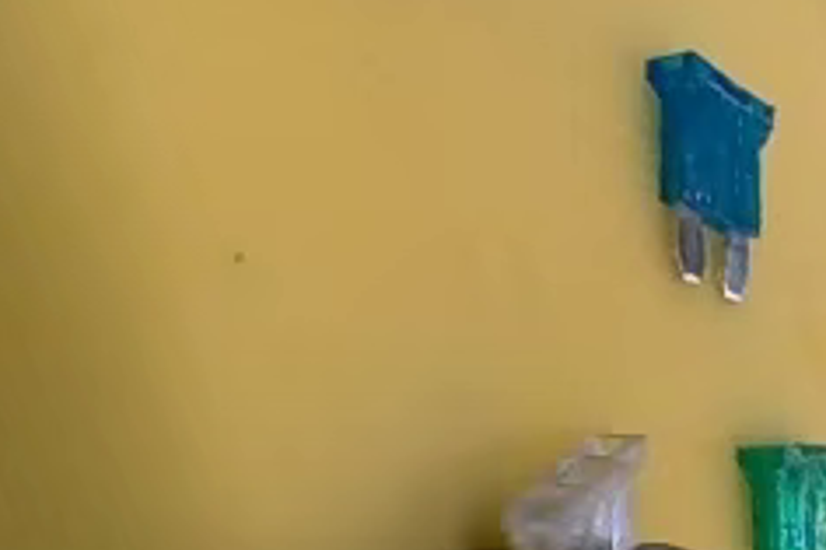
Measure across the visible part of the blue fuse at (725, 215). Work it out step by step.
True size ≈ 2.3 cm
Opposite edges: (708, 64), (736, 300)
Apparent size = √((736 - 708)² + (300 - 64)²) = 238 px
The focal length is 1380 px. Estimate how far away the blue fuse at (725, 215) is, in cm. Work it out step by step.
Distance from the camera = focal length × true size / apparent size = 1380 × 2.3 / 238 = 13.3 cm
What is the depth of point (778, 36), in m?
0.16
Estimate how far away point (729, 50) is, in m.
0.14
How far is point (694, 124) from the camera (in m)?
0.13
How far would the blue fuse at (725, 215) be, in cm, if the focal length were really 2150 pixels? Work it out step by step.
Distance from the camera = focal length × true size / apparent size = 2150 × 2.3 / 238 = 20.8 cm
